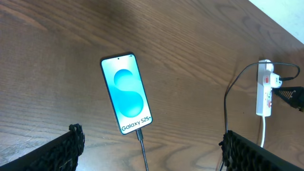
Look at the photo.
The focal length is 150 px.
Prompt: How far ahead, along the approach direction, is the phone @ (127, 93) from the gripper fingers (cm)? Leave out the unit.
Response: 20.6

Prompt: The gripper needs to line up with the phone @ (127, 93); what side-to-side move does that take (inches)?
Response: 2.1 left

